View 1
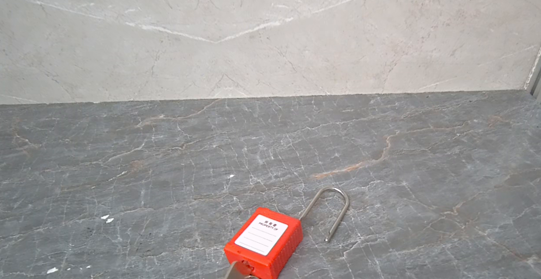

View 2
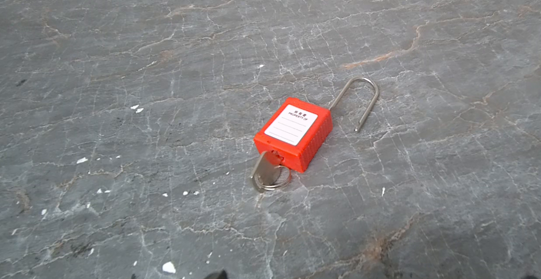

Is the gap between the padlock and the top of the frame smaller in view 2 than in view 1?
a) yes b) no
a
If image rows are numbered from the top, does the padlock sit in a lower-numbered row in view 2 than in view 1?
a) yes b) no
a
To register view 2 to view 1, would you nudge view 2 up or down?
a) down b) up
a
